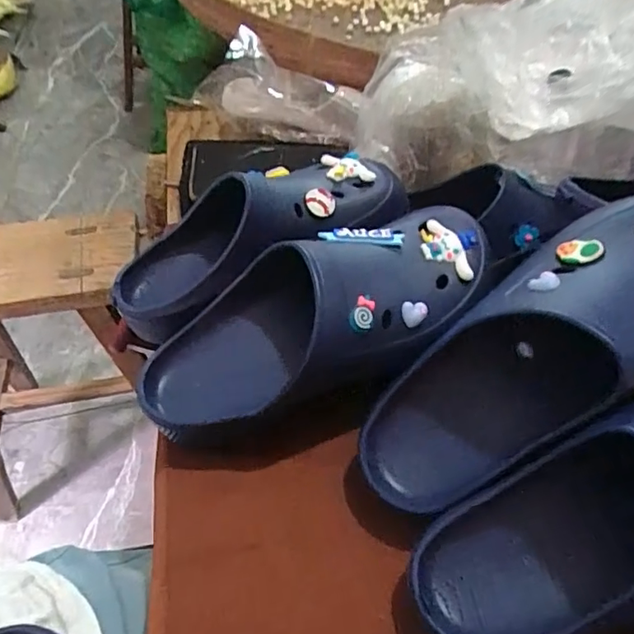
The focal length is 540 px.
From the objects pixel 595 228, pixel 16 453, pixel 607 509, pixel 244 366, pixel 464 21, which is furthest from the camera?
pixel 16 453

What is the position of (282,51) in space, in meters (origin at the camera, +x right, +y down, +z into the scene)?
(-0.043, -0.326, 0.659)

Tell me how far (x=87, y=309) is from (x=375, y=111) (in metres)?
0.470

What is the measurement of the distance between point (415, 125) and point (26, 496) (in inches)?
39.59

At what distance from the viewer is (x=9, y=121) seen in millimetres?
2083

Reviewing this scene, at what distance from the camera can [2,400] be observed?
1.003 metres

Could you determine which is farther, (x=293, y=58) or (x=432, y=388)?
(x=293, y=58)

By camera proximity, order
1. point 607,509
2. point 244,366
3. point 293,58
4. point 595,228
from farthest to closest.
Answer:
point 293,58, point 244,366, point 595,228, point 607,509

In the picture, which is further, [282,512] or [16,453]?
[16,453]

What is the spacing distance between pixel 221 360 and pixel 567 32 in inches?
17.03

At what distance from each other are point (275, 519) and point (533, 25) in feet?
1.601

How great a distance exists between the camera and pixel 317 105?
61.0 centimetres

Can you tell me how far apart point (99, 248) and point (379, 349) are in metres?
0.543

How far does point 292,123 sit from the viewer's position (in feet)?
2.081

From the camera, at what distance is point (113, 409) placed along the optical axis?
1158mm

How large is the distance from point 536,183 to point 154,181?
46.1 cm

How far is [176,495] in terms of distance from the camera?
397 millimetres

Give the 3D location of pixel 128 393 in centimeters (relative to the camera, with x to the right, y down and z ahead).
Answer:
(-35.5, 14.4, 101.2)

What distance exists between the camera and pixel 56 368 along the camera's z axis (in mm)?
1312

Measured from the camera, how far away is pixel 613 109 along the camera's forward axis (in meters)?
0.482

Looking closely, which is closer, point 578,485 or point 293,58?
point 578,485

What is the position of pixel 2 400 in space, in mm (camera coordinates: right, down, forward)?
(-586, 156, 1001)

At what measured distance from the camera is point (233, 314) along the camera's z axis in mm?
431
